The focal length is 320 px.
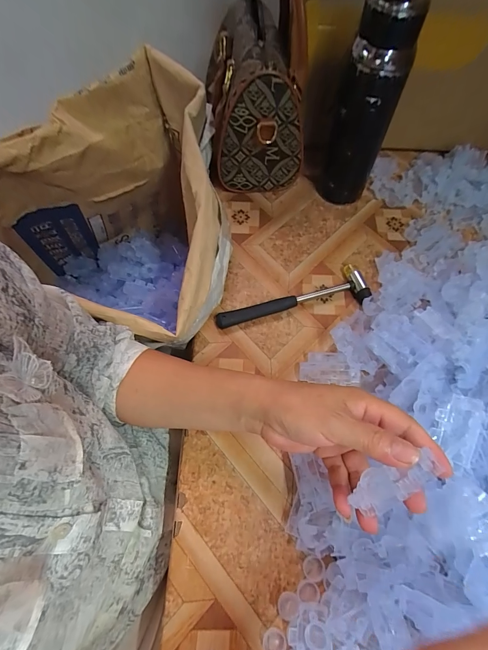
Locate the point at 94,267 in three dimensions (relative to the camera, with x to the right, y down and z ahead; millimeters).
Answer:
(-363, -133, 822)

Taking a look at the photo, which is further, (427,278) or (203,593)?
(427,278)

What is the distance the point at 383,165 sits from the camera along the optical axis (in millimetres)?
561

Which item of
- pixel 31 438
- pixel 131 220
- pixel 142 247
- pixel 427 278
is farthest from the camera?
pixel 131 220

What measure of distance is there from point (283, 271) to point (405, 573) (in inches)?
14.29

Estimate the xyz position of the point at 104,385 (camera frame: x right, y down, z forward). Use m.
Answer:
(-0.124, 0.057, 0.289)

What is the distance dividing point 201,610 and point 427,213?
0.602 m

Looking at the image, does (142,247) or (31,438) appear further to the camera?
(142,247)

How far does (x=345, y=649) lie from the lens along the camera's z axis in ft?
0.760

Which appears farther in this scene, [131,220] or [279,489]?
[131,220]

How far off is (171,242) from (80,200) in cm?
19.4

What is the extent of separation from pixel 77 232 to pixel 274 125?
19.87 inches

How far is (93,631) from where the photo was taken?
29.5 cm

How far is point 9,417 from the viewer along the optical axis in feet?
0.630

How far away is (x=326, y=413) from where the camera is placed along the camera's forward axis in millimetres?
215

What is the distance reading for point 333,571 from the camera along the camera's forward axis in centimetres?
26.8

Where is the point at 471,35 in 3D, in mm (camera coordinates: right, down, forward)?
(351, -439, 508)

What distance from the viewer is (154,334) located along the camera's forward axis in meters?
0.349

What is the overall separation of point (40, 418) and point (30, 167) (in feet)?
1.628

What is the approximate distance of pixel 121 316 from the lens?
348 millimetres

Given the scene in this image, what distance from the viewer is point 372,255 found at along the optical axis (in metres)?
0.468

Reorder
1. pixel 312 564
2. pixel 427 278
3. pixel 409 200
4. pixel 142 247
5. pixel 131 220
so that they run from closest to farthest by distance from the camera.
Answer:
pixel 312 564 → pixel 427 278 → pixel 409 200 → pixel 142 247 → pixel 131 220

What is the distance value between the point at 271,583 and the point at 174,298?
0.534m
